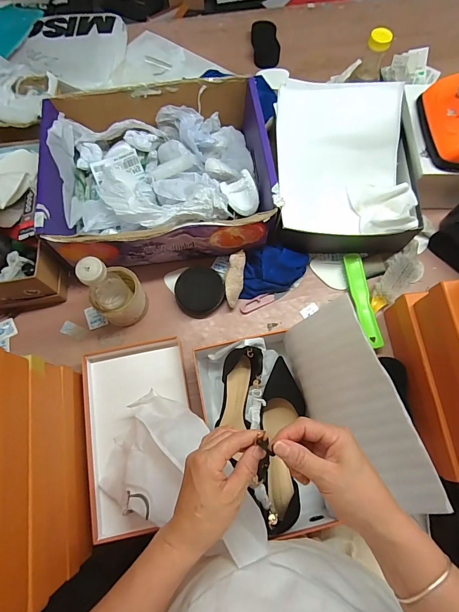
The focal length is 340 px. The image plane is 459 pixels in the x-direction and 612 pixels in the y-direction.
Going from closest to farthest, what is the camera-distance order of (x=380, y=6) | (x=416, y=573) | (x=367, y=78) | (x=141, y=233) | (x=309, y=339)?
1. (x=416, y=573)
2. (x=309, y=339)
3. (x=141, y=233)
4. (x=367, y=78)
5. (x=380, y=6)

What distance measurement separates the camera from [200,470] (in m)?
0.34

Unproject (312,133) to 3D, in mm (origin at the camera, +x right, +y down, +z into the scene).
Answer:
(165, -345, 688)

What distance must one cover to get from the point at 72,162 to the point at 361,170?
1.897 feet

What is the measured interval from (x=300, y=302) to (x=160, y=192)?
1.148 ft

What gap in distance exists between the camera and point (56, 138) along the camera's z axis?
2.086ft

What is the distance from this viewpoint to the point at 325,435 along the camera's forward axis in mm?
341

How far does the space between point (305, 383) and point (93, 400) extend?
0.37m

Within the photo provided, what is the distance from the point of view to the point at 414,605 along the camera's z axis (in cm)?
29.7

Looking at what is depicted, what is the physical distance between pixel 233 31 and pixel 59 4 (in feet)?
5.54

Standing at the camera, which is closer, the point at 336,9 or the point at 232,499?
the point at 232,499

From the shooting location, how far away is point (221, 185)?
67.2cm

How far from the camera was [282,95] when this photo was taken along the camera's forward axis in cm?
68.7

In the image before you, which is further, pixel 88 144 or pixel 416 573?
pixel 88 144

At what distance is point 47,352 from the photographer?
2.137 feet

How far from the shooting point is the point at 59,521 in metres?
0.46

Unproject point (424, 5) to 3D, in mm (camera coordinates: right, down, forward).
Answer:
(520, -799, 918)

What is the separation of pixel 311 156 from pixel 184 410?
54.6 centimetres

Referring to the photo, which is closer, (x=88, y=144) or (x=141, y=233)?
(x=141, y=233)

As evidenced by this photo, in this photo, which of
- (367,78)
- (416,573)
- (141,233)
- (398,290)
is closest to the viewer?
(416,573)

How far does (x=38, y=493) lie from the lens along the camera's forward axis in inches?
16.64

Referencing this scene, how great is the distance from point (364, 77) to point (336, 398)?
655 millimetres

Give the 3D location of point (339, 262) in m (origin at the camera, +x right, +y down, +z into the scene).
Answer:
(0.222, -0.088, 0.693)
